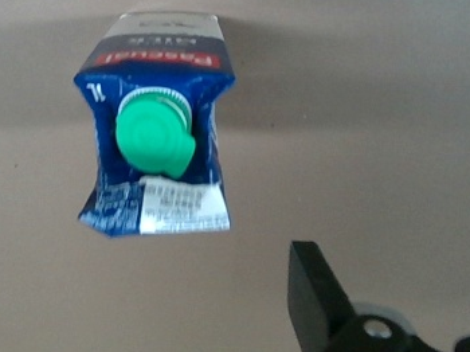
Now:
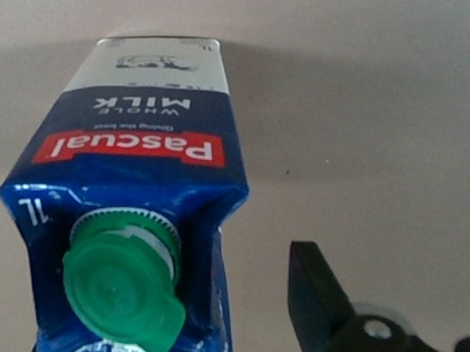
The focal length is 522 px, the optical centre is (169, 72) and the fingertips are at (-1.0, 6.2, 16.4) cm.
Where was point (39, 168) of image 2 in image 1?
[98, 68]
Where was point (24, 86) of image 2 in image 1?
[61, 51]
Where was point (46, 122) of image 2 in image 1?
[96, 50]
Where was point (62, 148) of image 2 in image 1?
[111, 58]
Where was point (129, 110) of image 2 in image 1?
[153, 43]
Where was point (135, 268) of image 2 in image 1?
[163, 119]
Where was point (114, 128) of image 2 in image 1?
[145, 49]
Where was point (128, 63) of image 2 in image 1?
[148, 24]
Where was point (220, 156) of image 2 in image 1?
[217, 63]
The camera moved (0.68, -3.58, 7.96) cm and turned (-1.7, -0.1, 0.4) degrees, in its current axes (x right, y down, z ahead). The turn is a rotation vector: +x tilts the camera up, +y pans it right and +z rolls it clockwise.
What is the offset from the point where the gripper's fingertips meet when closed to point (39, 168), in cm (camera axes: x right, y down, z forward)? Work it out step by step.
Match in image 1: (98, 68)
Lens distortion: small
Corrected for the turn = (98, 68) rotated by (1.7, 0.1, -0.4) degrees = (99, 53)
Shift in y = 53 - 168 = -115 px
Pixels from centre = 53 - 72 = -19 px
Depth = (focal length * move down - pixels from centre * move ahead) / shift = (522 * (-3.58) - (-19) * 7.96) / (-115) = (-1868.76 - (-151.24)) / (-115) = -1717.52 / (-115) = 14.9 cm
Right of the camera = (x - centre x) * depth / focal length = (39 - 169) * 14.9 / 522 = -3.7 cm
Down from the camera = (y - centre y) * depth / focal length = (168 - 72) * 14.9 / 522 = 2.7 cm
Offset = (right, down, depth) - fingertips = (-3.7, 2.7, 14.9) - (-1.0, 6.2, 16.4) = (-2.7, -3.5, -1.5) cm
Is that point where the fingertips would close? no
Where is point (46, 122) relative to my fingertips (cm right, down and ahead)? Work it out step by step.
Match in image 1: (96, 50)
Lens distortion: small
Corrected for the turn = (96, 50) rotated by (1.7, 0.1, -0.4) degrees = (97, 35)
Shift in y = 35 - 122 = -87 px
Pixels from centre = 35 - 72 = -37 px
Depth = (focal length * move down - pixels from centre * move ahead) / shift = (522 * (-3.58) - (-37) * 7.96) / (-87) = (-1868.76 - (-294.52)) / (-87) = -1574.24 / (-87) = 18.1 cm
Right of the camera = (x - centre x) * depth / focal length = (46 - 169) * 18.1 / 522 = -4.3 cm
Down from the camera = (y - centre y) * depth / focal length = (122 - 72) * 18.1 / 522 = 1.7 cm
Offset = (right, down, depth) - fingertips = (-4.3, 1.7, 18.1) - (-1.0, 6.2, 16.4) = (-3.3, -4.5, 1.7) cm
Is that point where the fingertips would close? no
